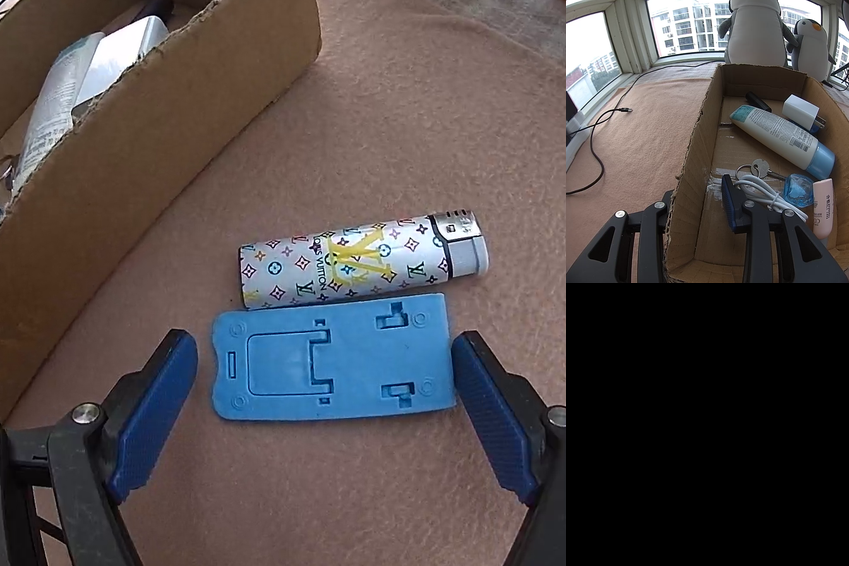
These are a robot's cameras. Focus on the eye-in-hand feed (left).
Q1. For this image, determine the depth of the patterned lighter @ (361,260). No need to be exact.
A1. 12 centimeters

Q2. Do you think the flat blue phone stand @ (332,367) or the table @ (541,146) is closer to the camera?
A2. the flat blue phone stand

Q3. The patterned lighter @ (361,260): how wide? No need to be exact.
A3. 2 centimeters

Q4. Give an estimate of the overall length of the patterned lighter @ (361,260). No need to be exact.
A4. 8 centimeters

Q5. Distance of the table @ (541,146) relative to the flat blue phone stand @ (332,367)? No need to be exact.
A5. 12 centimeters

